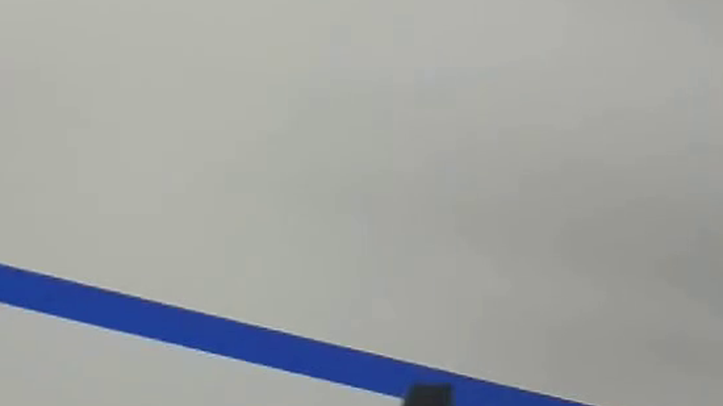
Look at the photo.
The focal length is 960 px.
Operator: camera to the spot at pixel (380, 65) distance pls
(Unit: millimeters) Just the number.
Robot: 466
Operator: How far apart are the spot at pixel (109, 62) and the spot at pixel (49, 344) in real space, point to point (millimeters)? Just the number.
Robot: 170
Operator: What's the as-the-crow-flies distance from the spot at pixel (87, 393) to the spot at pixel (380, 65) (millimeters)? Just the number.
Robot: 262
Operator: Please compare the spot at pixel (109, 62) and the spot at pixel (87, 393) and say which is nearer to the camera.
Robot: spot at pixel (109, 62)
